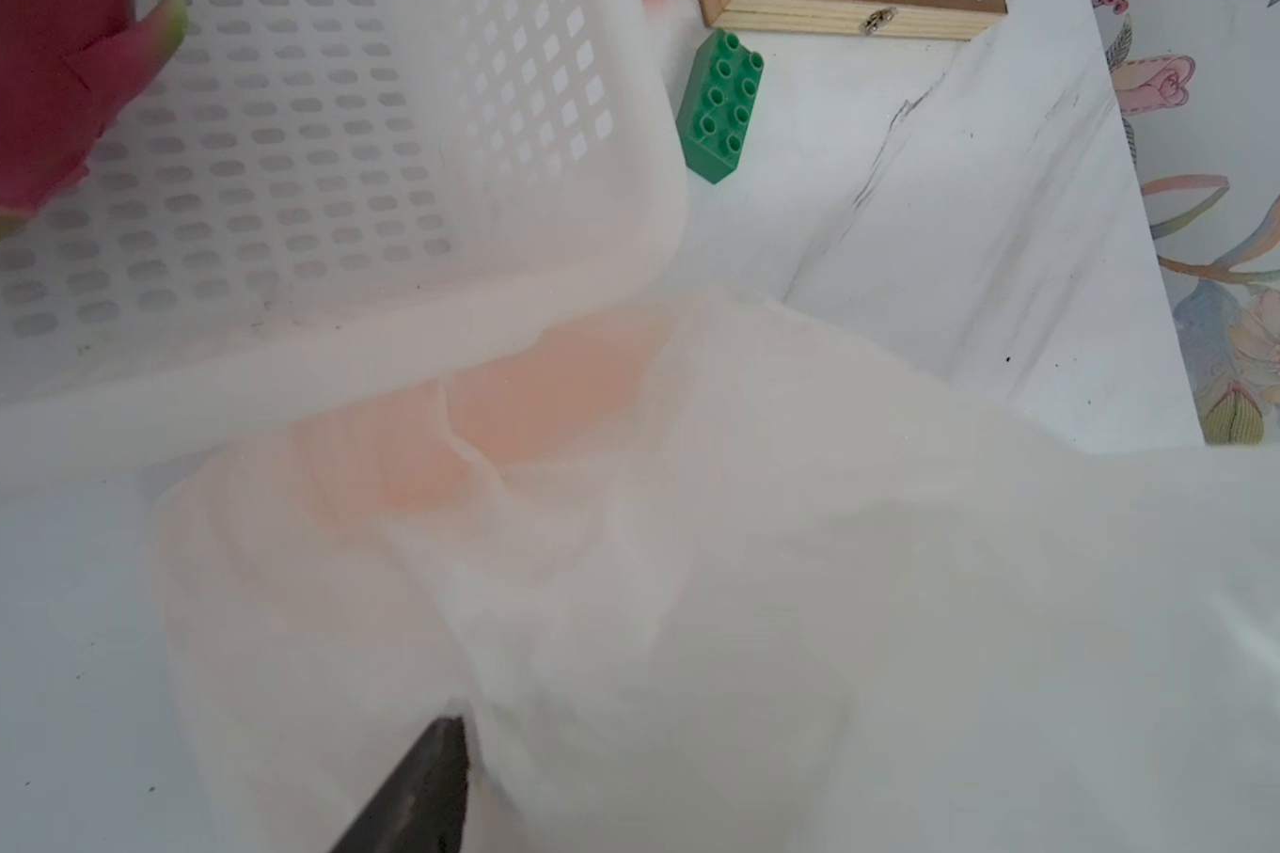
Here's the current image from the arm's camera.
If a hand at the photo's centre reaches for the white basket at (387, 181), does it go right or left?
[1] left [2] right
1
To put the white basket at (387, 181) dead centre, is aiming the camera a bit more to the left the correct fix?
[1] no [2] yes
2
